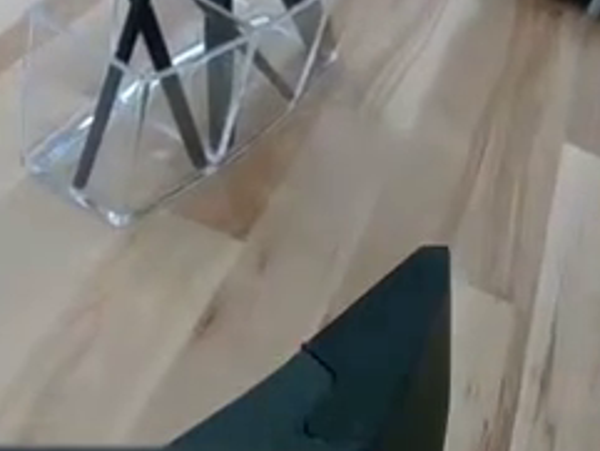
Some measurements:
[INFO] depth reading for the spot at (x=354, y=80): 46 centimetres
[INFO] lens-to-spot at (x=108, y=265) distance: 34 centimetres
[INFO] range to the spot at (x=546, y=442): 32 centimetres
